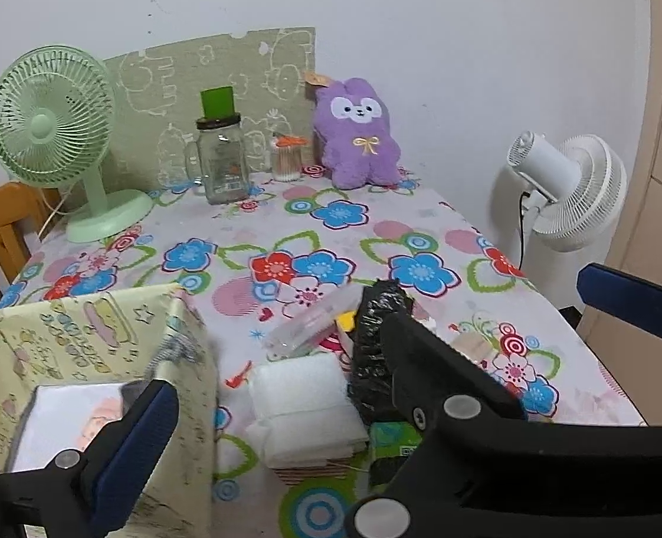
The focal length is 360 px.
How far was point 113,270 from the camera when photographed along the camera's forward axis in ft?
1.40

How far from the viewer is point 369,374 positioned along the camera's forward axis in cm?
24.7

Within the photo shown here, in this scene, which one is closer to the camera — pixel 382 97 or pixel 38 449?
pixel 38 449

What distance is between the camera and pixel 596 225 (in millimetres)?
594

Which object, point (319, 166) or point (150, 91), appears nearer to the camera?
point (150, 91)

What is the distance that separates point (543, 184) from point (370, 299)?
0.63 meters

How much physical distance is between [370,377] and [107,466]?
0.20 meters

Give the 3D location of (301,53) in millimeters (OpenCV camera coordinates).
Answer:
(-51, -407, 597)

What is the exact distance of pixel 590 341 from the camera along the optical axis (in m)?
1.17

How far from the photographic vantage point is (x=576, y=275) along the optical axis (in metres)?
1.16

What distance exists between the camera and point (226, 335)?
1.073 ft

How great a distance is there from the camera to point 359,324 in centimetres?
25.9

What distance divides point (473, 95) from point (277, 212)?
537 mm

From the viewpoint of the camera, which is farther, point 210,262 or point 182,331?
point 210,262

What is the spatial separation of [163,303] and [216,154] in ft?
1.21

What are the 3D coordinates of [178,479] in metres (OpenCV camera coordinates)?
(-0.072, 0.099, 0.140)

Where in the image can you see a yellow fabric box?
(177, 440)

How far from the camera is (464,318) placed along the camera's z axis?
1.105 feet
